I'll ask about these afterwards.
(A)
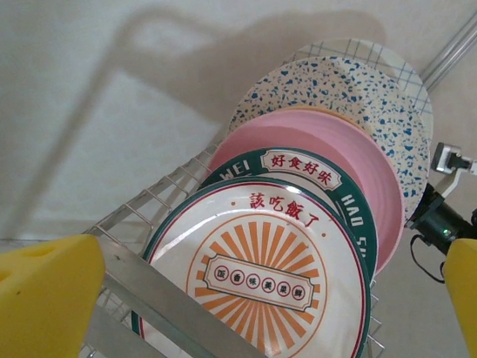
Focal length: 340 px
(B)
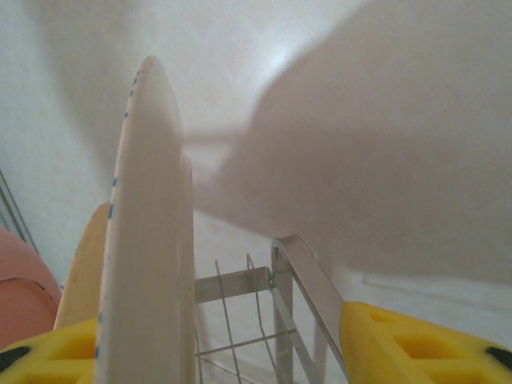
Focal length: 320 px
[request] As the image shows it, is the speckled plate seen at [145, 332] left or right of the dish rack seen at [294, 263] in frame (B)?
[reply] left
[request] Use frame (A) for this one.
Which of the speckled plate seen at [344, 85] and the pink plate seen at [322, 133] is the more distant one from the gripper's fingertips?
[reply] speckled plate
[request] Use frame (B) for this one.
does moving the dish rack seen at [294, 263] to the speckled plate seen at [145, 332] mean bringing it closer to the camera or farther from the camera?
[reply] closer
